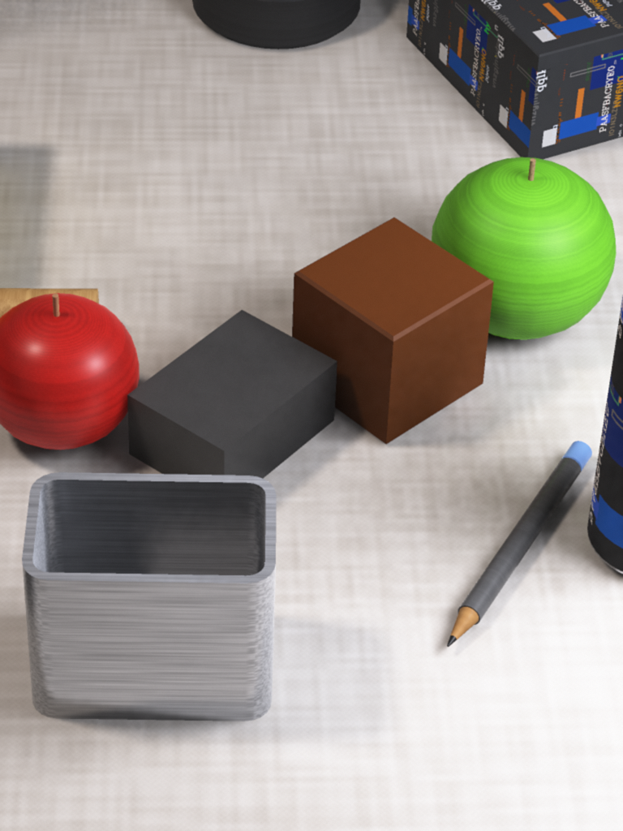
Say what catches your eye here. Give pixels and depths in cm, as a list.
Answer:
- block [233, 402]: 96.2 cm
- pen [520, 539]: 94.2 cm

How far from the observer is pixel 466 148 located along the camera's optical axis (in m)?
1.16

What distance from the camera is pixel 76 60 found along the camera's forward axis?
1206 millimetres

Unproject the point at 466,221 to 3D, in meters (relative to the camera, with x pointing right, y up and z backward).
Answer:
(0.067, 0.084, -1.009)

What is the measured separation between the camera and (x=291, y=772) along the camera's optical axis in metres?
0.86

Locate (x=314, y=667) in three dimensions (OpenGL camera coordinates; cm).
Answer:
(0.1, -9.7, -90.0)

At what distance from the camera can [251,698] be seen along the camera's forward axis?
2.856 feet

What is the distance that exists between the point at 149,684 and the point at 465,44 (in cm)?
44.1

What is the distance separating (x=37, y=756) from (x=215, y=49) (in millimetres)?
477

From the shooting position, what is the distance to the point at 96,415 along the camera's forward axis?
95.6cm

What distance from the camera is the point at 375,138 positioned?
3.813 feet

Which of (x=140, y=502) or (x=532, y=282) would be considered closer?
(x=140, y=502)

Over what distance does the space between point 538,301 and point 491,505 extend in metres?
0.10

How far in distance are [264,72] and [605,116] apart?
7.02 inches

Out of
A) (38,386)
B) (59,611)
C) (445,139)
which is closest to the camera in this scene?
(59,611)

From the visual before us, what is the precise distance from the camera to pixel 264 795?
0.85m

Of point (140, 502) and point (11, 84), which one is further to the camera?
point (11, 84)

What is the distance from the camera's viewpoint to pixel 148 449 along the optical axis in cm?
97.5
